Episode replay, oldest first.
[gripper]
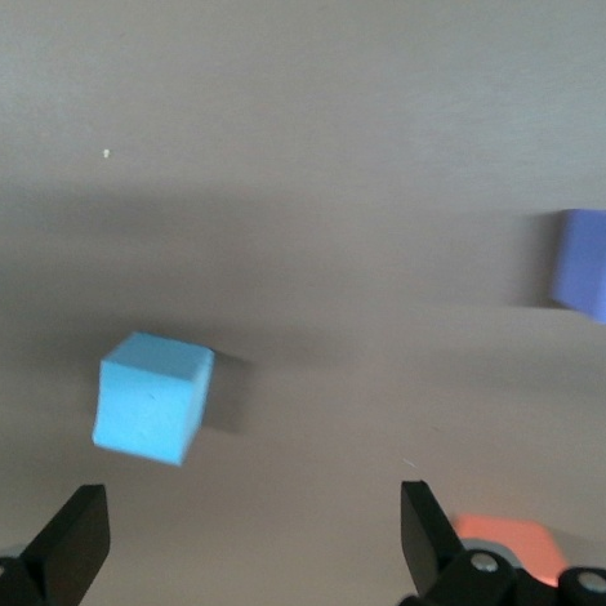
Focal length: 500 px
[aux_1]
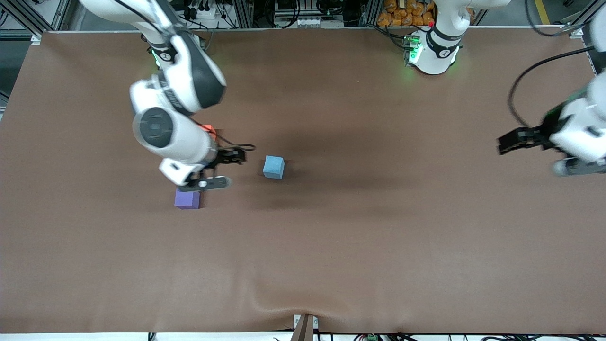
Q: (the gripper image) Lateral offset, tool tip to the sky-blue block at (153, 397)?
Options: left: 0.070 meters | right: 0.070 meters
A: left: 0.070 meters
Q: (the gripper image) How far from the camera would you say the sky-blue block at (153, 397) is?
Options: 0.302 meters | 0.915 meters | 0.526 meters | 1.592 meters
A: 0.302 meters
